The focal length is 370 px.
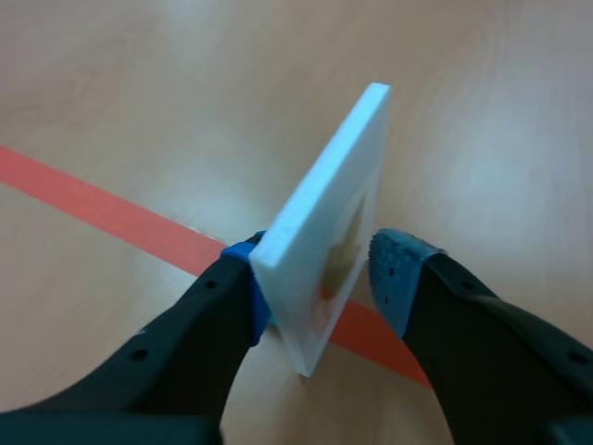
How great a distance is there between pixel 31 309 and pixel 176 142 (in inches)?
4.05

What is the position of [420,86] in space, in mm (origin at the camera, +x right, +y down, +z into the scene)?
(69, -82, 208)

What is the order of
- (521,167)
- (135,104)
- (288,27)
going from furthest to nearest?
1. (288,27)
2. (135,104)
3. (521,167)

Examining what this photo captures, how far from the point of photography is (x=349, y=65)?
0.721ft

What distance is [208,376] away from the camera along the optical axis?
0.09m

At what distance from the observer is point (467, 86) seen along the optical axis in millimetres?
207

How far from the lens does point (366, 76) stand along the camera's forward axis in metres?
0.21

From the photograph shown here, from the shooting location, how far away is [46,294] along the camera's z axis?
0.16m

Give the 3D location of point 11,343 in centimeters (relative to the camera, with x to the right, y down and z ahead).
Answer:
(-11.8, 4.7, 14.7)

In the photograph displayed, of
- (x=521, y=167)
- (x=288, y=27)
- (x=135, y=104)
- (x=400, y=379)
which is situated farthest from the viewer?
(x=288, y=27)

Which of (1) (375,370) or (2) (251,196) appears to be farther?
(2) (251,196)

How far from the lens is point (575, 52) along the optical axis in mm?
217

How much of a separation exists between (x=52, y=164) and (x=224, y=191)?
98 mm

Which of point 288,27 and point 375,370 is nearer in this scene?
point 375,370

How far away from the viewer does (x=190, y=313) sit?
8.9 centimetres

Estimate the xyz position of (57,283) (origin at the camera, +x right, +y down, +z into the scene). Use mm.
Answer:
(-107, 24, 159)

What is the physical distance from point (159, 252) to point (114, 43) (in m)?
0.17

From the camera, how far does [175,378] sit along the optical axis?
0.08m

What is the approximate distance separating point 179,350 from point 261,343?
0.07m

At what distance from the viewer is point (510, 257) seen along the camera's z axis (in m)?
0.16

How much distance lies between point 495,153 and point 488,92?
0.04 meters

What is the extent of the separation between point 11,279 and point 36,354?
0.131ft
